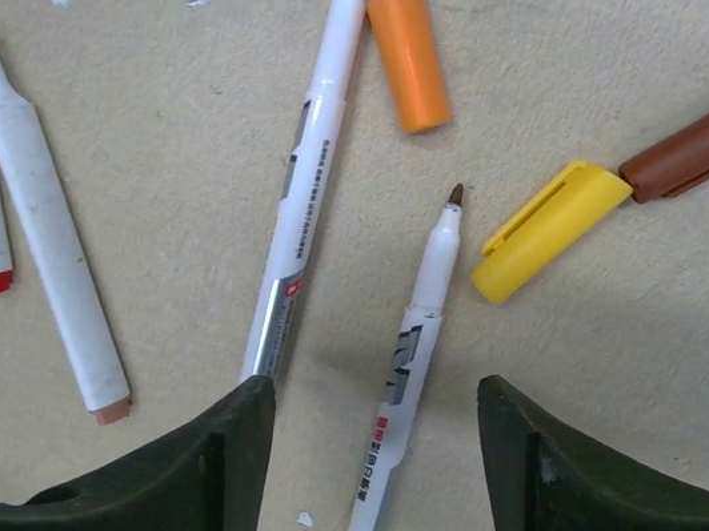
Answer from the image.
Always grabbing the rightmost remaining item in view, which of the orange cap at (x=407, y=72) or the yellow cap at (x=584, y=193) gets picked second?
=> The orange cap
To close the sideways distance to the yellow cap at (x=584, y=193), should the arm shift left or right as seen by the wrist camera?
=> Right
